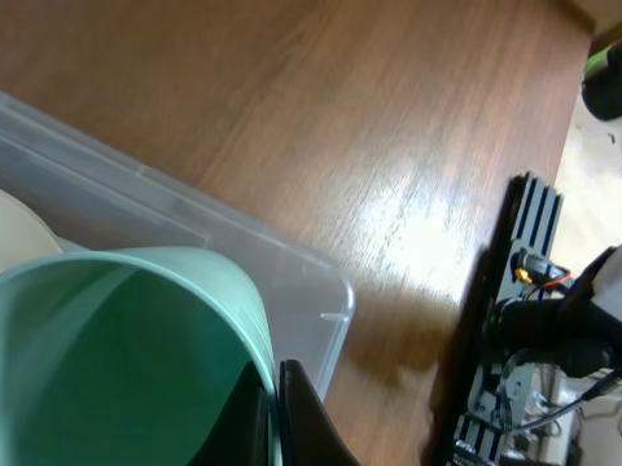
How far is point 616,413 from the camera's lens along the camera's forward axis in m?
1.403

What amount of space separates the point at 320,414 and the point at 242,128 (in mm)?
373

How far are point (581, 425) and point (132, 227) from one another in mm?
1691

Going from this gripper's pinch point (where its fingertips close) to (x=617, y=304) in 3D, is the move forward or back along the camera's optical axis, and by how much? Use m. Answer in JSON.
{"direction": "forward", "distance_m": 0.226}

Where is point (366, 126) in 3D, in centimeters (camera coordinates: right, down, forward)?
(6.0, -11.8, 46.9)

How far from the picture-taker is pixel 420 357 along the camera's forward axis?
17.22 inches

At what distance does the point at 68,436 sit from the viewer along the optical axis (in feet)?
0.353

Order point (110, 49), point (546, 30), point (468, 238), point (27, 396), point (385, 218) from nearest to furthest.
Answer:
1. point (27, 396)
2. point (110, 49)
3. point (385, 218)
4. point (468, 238)
5. point (546, 30)

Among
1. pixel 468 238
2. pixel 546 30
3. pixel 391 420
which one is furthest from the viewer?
pixel 546 30

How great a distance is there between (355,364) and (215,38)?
13.89 inches

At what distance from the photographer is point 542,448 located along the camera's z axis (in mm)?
1451

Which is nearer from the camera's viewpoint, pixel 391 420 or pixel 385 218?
pixel 391 420

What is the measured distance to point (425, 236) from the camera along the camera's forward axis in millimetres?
471

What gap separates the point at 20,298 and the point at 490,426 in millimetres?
450

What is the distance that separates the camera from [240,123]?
16.18 inches

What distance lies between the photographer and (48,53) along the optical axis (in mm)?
351

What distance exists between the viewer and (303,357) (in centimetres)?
38.8

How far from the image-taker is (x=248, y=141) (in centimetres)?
41.0

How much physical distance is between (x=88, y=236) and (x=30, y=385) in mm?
262

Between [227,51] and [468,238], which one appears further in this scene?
[468,238]

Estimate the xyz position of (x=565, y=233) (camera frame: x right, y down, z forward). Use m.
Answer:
(1.031, 0.002, 1.786)

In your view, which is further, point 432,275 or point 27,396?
point 432,275

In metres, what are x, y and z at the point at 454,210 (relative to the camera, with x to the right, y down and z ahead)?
(0.162, -0.026, 0.493)

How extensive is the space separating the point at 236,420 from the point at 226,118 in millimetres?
376

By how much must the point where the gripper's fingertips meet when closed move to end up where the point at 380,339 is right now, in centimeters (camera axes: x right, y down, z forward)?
(7.6, 7.2, 32.9)

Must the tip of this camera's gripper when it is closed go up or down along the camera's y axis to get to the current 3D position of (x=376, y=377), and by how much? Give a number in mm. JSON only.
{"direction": "down", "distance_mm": 106}

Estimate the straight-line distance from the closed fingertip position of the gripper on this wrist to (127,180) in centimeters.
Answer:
31.2
